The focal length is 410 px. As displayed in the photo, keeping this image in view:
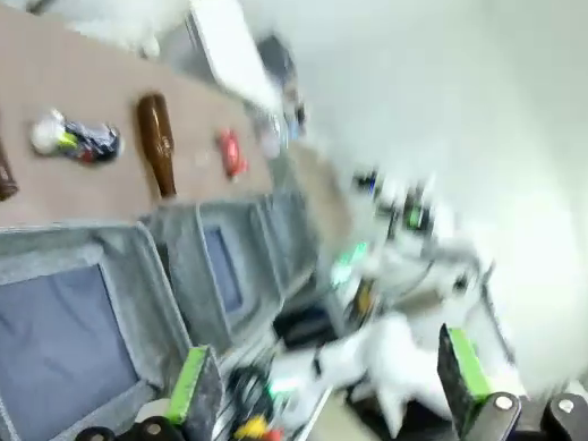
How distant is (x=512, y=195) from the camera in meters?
3.157

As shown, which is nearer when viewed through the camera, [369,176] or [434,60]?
[369,176]

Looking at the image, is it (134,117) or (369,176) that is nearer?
(134,117)

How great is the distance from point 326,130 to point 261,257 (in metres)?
2.983

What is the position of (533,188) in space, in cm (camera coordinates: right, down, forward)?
(203.2, -28.8, 309.1)

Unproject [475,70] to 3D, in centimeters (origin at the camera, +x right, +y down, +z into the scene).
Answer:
(157.9, -133.6, 321.9)

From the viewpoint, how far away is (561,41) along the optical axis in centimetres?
218.4

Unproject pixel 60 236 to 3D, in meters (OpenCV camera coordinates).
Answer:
(-0.263, 0.016, 0.412)

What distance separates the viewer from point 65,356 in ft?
1.234

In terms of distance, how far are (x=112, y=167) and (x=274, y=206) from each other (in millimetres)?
639

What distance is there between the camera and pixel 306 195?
2100 mm

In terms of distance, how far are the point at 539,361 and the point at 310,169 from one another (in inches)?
107.16

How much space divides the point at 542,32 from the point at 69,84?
10.000 feet

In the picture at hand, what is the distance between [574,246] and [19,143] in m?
3.776

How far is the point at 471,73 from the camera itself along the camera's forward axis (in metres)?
3.228

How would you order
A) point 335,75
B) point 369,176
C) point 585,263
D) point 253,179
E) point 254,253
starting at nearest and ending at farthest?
point 254,253, point 253,179, point 369,176, point 585,263, point 335,75

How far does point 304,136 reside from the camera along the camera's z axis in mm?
2486

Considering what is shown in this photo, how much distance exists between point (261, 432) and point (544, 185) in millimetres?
3235

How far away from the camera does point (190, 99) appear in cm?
92.9

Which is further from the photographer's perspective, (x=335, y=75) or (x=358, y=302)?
(x=335, y=75)

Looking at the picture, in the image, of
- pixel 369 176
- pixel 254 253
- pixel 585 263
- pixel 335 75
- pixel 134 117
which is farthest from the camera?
pixel 335 75

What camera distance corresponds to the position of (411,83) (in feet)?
11.148

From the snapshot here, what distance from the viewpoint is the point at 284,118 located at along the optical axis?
222.2cm
